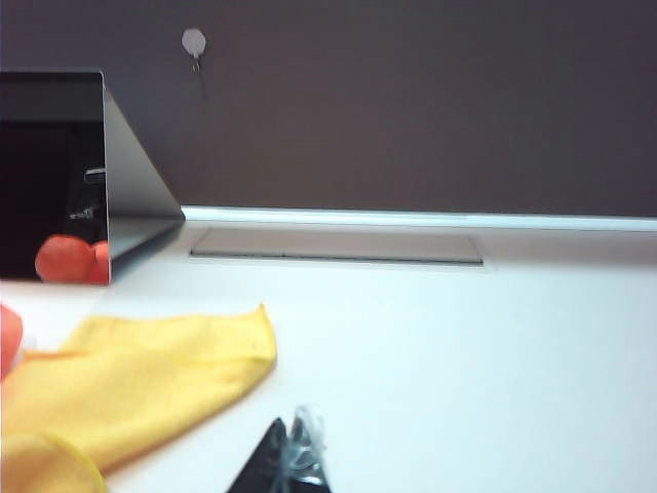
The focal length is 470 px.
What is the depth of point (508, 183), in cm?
66.9
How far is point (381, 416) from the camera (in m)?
0.341
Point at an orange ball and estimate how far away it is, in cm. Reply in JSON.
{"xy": [65, 257], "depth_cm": 51.8}
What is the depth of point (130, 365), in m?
0.352
